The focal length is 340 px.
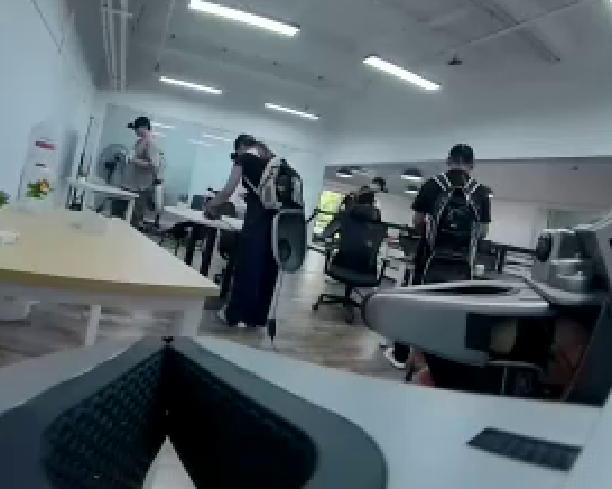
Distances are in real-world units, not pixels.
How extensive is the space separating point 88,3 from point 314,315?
493.6 cm

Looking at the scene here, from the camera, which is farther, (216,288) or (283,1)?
(283,1)

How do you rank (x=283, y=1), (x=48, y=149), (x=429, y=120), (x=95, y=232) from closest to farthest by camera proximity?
(x=95, y=232), (x=48, y=149), (x=283, y=1), (x=429, y=120)

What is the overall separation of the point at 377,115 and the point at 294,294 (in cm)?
375.1

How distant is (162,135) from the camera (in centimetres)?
502.5

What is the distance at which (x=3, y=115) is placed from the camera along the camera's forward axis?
64.92 inches

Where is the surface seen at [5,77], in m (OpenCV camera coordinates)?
(-2.013, -1.123, 1.502)

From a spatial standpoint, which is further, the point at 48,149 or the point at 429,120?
the point at 429,120

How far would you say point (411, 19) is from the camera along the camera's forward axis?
4.312 metres

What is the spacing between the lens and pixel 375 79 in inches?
240.66

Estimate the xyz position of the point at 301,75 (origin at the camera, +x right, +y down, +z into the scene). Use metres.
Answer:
(0.073, -3.013, 5.800)

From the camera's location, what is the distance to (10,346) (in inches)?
53.38

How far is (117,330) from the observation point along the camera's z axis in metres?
2.055

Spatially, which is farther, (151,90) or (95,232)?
(151,90)

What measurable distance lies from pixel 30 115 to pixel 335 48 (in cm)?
501.7

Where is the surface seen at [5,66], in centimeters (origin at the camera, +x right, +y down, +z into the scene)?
(-198.2, -119.0, 145.7)

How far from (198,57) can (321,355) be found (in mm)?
4953

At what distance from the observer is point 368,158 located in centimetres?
601.0

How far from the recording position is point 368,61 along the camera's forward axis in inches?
163.10

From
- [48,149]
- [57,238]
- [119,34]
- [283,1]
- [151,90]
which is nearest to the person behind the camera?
[57,238]

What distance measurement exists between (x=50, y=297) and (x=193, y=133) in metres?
5.132

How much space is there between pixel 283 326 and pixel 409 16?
14.159 ft

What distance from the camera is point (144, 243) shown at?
1195mm
